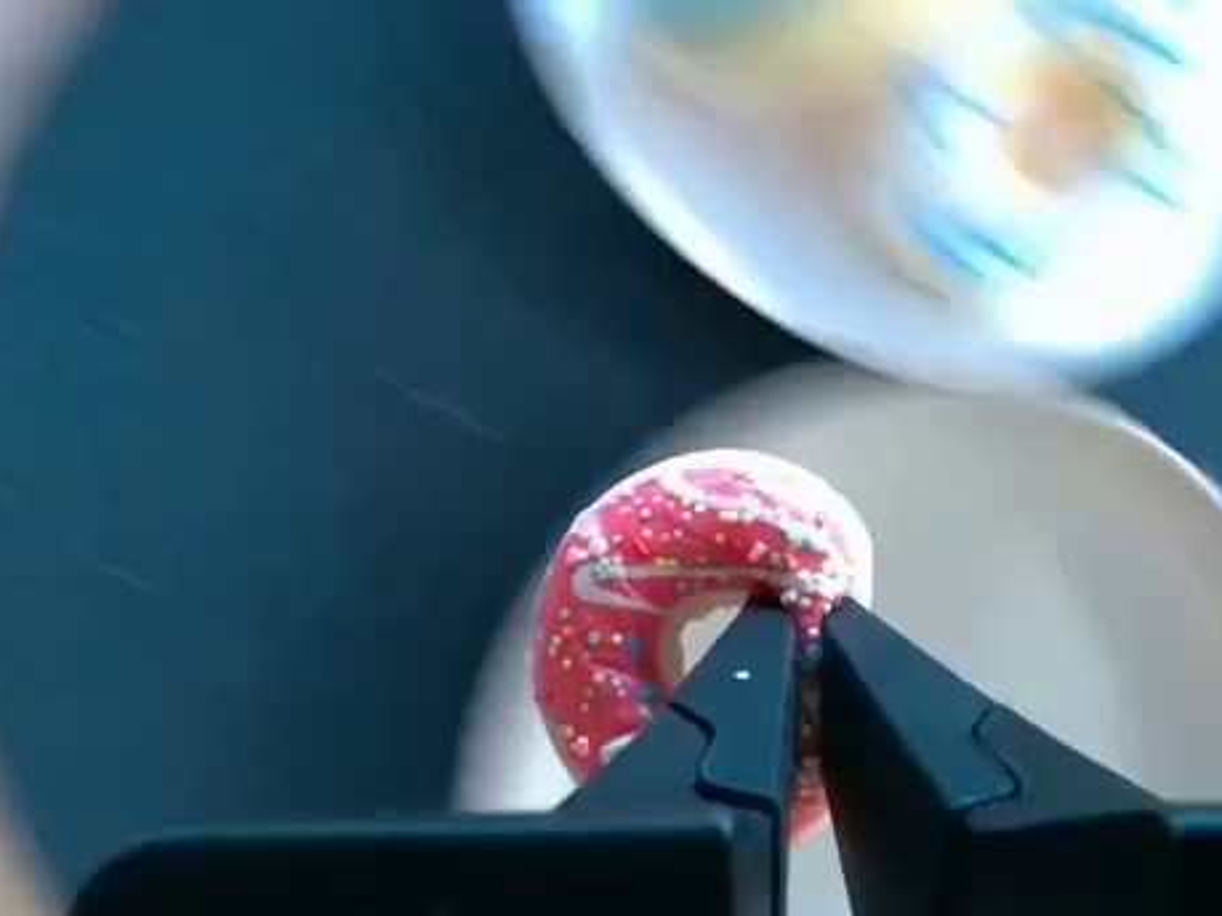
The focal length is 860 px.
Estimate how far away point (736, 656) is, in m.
0.085
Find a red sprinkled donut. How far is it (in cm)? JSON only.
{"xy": [688, 605], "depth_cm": 10.5}
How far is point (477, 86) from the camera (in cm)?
19.6
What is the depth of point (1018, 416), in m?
0.201
